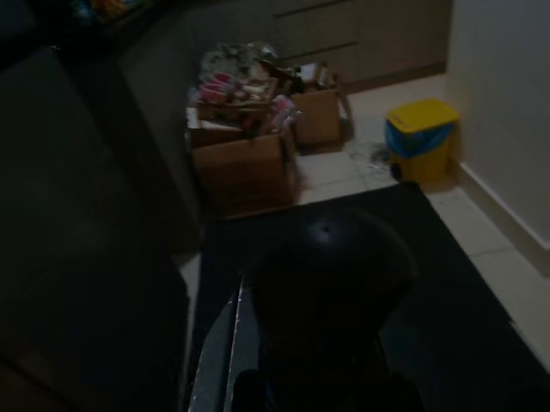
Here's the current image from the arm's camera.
Let me know the depth of point (263, 132). Reply in plain English.
Answer: The camera is separated from point (263, 132) by 1247 millimeters.
Range to the yellow bin near (420, 138)? Reply in plain English.
Answer: In camera coordinates, the yellow bin near (420, 138) has a depth of 1169 millimeters.
Taking depth into account, what's the distance between point (451, 235) and the yellow bin near (420, 138)? Reply in plain English.
Answer: The straight-line distance between point (451, 235) and the yellow bin near (420, 138) is 338 millimeters.
Which one is more distant from the lens: point (383, 287) or point (475, 253)? Reply in plain English.
Answer: Comparing how far point (383, 287) and point (475, 253) are from the camera, the farther is point (475, 253).
Tell me how far into the scene point (331, 198) sits, measured from the camera. Reply in plain English.
Answer: Point (331, 198) lies at roughly 1342 millimeters from the camera.
Which is nearest the camera out of point (451, 235) and point (365, 188)? Reply in plain English.
Answer: Of the two, point (451, 235) and point (365, 188), the one nearest the camera is point (451, 235).
Tell me how far into the scene point (536, 215) sits, measured from the camera. Reply in plain English.
Answer: Seen from the camera, point (536, 215) lies at a depth of 911 millimeters.
